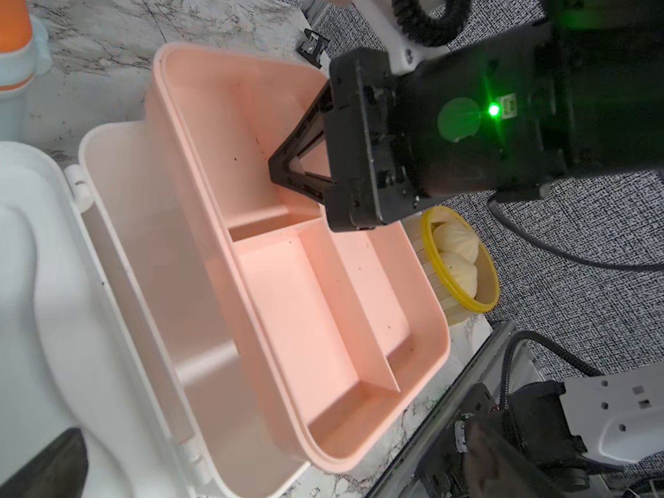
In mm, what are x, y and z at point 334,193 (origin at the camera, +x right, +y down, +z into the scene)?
(0, -22, 159)

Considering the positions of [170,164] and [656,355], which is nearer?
[170,164]

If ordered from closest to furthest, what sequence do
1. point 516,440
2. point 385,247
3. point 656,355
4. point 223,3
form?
point 385,247, point 516,440, point 223,3, point 656,355

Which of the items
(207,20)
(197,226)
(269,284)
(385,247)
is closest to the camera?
(197,226)

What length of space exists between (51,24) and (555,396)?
24.05 inches

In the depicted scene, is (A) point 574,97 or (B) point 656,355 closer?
(A) point 574,97

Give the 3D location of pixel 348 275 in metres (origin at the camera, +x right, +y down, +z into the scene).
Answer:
(0.009, 0.017, 0.266)

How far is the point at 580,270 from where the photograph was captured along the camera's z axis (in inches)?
27.11

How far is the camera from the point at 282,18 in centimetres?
69.9

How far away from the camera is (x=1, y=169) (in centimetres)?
17.1

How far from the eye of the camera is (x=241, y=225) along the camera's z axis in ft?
0.73

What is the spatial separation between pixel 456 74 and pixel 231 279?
116mm

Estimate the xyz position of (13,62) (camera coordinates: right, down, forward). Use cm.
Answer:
(-16.1, -8.8, 16.3)

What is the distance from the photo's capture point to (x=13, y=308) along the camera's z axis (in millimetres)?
162

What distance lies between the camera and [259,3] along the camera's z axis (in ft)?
2.17

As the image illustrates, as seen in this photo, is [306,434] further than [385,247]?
No

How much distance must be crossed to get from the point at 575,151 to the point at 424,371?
0.17 m

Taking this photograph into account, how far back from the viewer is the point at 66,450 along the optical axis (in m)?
0.08

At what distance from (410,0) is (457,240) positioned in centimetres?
49.5

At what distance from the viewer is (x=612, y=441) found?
1.208 feet

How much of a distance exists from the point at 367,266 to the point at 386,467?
239 mm

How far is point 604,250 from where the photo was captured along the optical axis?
0.66 m

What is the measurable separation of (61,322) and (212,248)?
8.3 centimetres
